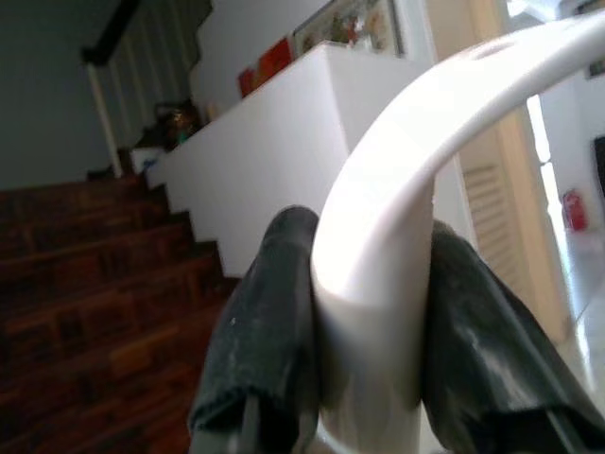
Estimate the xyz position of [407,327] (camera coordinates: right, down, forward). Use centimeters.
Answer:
(1.7, 1.8, 6.2)

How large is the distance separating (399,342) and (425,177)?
28 mm

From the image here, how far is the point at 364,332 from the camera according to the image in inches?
2.42

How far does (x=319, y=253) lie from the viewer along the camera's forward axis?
63 mm

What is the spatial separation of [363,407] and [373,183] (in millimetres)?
40

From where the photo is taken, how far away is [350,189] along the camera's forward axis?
0.060 m

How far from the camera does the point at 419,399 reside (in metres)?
0.071

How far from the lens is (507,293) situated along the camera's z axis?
0.207 ft

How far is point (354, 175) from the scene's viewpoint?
6.1 centimetres

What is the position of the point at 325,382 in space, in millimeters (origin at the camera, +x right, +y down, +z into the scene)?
(4, 29, 68)

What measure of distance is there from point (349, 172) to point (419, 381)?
0.040m

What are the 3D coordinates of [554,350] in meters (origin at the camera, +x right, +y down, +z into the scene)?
(0.039, 0.020, 0.058)

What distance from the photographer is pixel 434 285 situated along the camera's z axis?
0.065 meters

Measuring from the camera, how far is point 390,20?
44.16 inches

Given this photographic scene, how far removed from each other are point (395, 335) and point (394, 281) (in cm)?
1.0

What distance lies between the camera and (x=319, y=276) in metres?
0.063

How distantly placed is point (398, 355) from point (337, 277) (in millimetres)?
17
